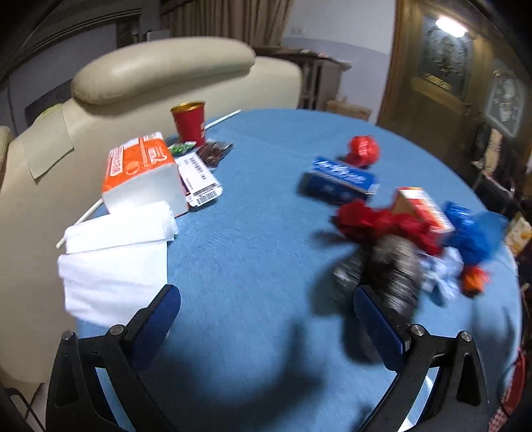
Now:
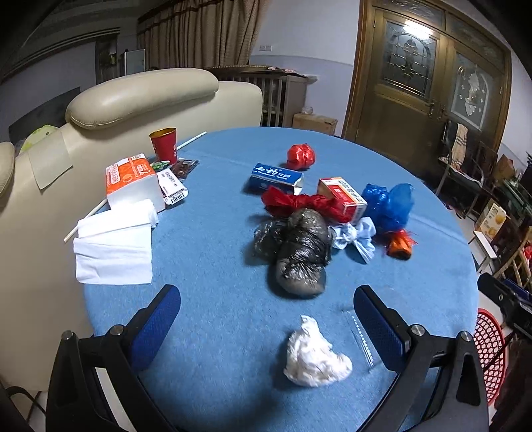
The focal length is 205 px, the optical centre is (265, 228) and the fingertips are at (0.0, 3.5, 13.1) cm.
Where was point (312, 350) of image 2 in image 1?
out of view
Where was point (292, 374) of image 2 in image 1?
out of view
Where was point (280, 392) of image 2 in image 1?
out of view
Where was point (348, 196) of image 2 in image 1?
[432, 216]
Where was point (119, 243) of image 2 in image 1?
[119, 269]
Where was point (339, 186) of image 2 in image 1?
[420, 201]
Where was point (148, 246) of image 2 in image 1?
[160, 276]
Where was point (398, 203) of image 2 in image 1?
[485, 234]
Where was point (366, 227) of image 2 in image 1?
[454, 263]
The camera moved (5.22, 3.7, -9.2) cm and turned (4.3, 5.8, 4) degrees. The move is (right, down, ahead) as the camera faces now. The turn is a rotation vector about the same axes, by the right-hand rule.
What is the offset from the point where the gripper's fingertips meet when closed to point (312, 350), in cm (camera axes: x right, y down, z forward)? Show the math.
Match in image 1: out of view, so can't triangulate
Depth by eye ≈ 14.8 cm
Right of the camera ≈ 4.0 cm
Down from the camera ≈ 10.3 cm
Offset = (right, down, depth) - fingertips = (4.0, 10.3, 14.8) - (0.0, 3.5, 13.1) = (4.0, 6.8, 1.7) cm
Would the fingertips close on that exact spot? no
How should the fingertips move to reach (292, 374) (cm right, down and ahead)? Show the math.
Match in image 1: out of view, so can't triangulate
Depth by eye ≈ 13.7 cm
Right of the camera ≈ 2.3 cm
Down from the camera ≈ 12.1 cm
Offset = (right, down, depth) - fingertips = (2.3, 12.1, 13.7) - (0.0, 3.5, 13.1) = (2.3, 8.6, 0.6) cm
Would the fingertips close on that exact spot? no
